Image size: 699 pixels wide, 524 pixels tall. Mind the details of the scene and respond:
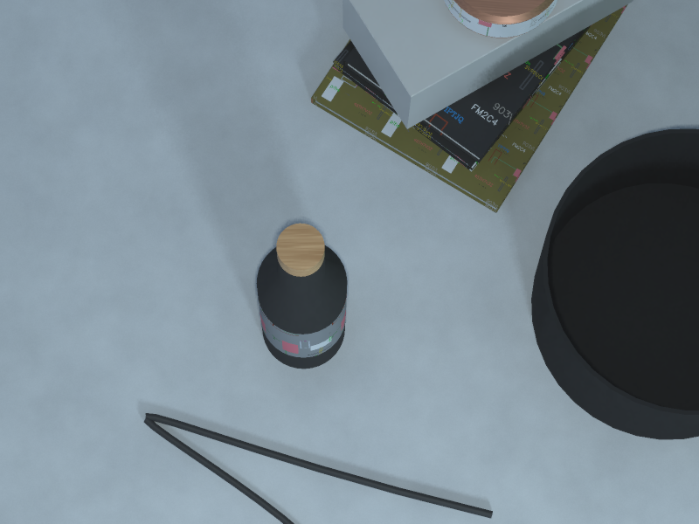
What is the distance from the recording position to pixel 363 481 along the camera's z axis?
151.6cm

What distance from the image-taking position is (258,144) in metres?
1.583

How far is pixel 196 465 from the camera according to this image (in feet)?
4.996

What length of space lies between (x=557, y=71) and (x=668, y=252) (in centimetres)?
15.8

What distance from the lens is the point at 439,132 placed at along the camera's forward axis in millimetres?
1563

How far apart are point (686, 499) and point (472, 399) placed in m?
0.168

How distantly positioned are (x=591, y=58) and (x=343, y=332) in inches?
11.05

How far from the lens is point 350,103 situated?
157.9 cm

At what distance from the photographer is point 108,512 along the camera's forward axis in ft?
4.966

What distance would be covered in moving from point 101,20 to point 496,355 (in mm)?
389

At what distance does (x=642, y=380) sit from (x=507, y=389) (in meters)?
0.098

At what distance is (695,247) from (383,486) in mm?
289

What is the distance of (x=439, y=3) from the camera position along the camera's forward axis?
1.498 meters

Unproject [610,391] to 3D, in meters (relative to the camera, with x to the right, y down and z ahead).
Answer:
(0.175, 0.087, 1.431)

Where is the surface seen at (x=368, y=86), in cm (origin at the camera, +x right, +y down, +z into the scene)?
(1.4, -12.9, 157.2)

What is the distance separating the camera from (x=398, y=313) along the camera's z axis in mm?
1552

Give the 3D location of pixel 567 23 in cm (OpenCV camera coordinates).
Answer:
(15.6, -17.1, 153.2)

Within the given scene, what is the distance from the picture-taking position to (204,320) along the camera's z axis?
5.083 ft
